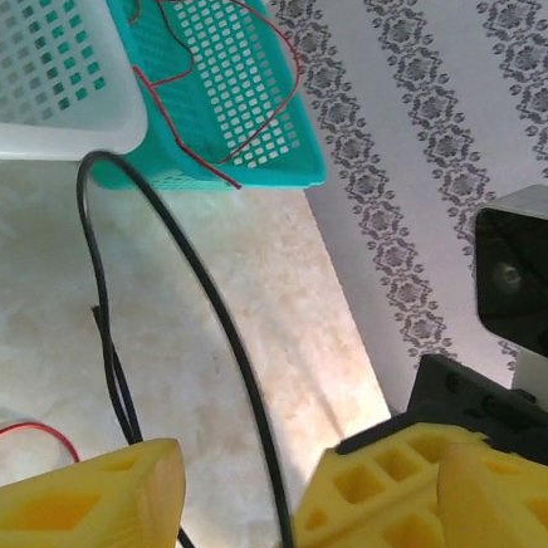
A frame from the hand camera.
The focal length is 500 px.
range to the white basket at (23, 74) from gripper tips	33.1 centimetres
